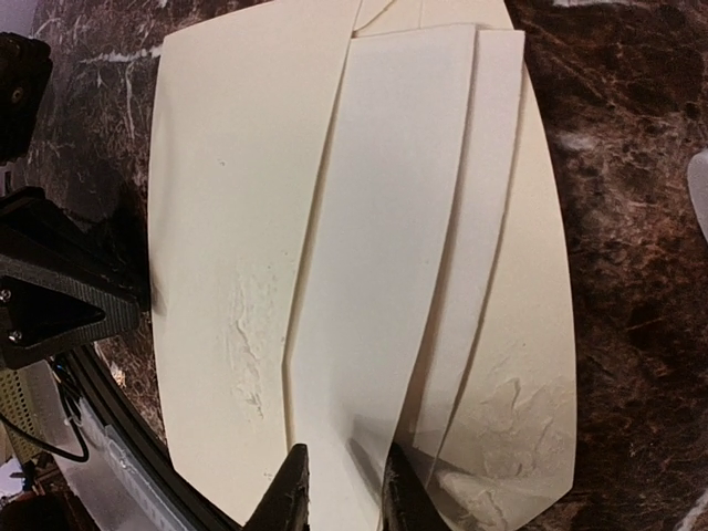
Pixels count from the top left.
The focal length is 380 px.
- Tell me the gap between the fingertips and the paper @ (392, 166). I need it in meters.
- 0.076 m
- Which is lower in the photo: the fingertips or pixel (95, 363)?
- the fingertips
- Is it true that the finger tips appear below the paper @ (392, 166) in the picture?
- yes
